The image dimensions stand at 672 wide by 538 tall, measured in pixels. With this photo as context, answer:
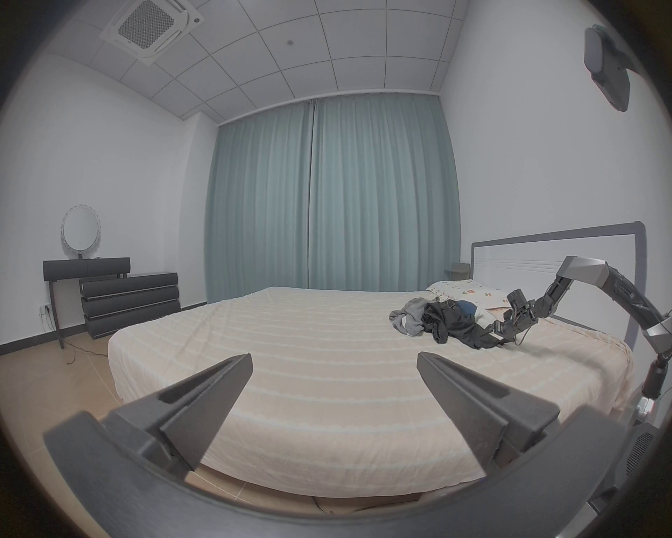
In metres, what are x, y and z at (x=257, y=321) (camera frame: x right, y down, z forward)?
(-0.367, 0.247, 0.787)

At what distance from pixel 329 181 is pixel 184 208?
194.0cm

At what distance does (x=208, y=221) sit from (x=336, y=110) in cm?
233.7

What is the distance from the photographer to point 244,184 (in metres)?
2.114

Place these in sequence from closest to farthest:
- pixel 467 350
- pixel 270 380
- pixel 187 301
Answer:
pixel 270 380
pixel 467 350
pixel 187 301

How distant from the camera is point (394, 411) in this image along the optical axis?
0.297 metres

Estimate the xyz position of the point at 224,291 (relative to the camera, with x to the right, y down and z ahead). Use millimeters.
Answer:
(-1545, 310, 2259)

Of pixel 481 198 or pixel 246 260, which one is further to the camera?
pixel 246 260

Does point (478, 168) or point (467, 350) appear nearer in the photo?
point (467, 350)

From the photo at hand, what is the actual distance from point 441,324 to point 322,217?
1634mm

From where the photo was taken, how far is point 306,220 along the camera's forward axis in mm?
1984

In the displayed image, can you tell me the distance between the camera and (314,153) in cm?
193.3

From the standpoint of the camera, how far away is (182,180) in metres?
1.790

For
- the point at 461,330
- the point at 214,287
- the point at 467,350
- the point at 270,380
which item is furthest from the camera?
the point at 214,287

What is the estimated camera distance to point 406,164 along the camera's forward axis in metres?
1.777

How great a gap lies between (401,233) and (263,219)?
1612 millimetres

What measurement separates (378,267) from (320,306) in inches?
38.84

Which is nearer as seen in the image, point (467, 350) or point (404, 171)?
point (467, 350)

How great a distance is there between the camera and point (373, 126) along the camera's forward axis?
5.924 ft

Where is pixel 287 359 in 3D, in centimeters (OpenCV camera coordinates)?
(-14.3, 27.0, 49.7)

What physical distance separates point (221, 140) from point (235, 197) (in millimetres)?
1152

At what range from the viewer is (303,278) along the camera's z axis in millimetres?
2019

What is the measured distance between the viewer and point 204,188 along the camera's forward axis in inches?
85.58
